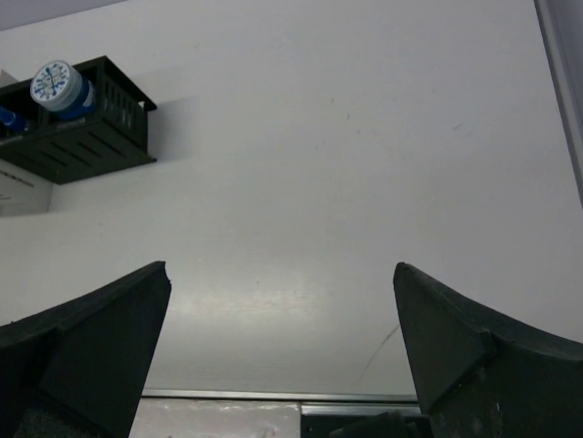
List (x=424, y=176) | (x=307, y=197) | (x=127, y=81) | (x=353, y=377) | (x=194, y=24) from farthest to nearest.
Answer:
(x=194, y=24)
(x=127, y=81)
(x=307, y=197)
(x=424, y=176)
(x=353, y=377)

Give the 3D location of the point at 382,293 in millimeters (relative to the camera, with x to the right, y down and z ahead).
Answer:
(112, 91, 483)

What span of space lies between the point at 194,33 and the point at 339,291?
0.510m

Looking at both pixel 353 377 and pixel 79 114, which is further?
pixel 79 114

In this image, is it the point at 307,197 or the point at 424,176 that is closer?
the point at 424,176

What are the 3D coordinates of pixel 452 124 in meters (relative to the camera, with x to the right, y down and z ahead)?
(0.215, -0.126, 0.521)

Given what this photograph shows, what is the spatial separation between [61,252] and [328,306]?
0.436 m

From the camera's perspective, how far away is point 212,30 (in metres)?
0.676

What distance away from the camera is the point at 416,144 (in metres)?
0.525

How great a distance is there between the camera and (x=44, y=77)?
1.662 feet

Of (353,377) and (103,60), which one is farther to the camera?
(103,60)

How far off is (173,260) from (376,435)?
0.363 meters

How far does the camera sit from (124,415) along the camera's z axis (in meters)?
0.112

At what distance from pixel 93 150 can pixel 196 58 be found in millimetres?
234

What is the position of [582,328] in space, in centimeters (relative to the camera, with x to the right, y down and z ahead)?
(31.7, 11.9, 41.9)

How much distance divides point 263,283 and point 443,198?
0.256 m

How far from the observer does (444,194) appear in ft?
1.631

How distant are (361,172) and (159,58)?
16.59 inches

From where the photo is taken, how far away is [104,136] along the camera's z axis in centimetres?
54.3

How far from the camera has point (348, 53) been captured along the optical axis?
59.4 centimetres

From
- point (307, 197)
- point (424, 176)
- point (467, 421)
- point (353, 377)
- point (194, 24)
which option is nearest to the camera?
point (467, 421)

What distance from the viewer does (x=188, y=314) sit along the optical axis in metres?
0.539

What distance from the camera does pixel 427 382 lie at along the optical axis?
11.1cm
